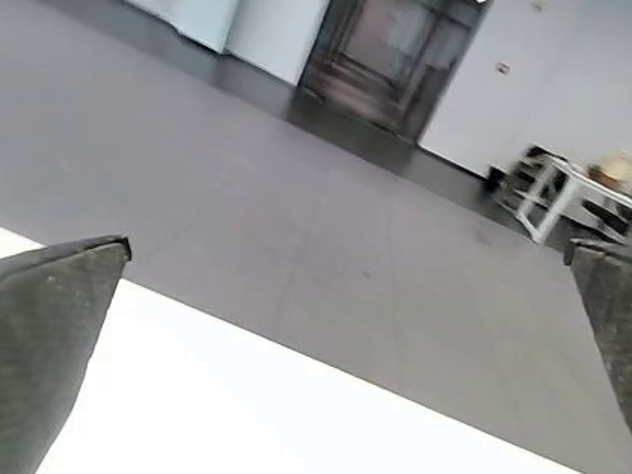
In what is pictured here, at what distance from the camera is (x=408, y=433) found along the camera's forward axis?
13.77 inches

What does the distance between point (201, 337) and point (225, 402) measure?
0.189 ft

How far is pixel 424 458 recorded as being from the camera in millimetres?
336

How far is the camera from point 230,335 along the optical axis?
0.363 m

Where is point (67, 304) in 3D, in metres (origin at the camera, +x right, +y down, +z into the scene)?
(-0.041, 0.011, 0.080)

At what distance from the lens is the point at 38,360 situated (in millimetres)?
72

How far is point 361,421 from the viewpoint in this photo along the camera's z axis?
1.124 ft

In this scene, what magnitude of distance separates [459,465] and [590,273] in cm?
31.2

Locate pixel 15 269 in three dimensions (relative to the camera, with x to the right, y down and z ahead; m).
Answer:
(-0.043, 0.005, 0.070)

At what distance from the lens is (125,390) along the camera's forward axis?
0.291 metres

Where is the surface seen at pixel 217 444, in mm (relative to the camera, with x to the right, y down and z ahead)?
(-58, 124, 284)

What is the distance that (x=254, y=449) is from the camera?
290mm

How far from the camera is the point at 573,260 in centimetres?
9.0

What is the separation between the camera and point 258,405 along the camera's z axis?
319mm
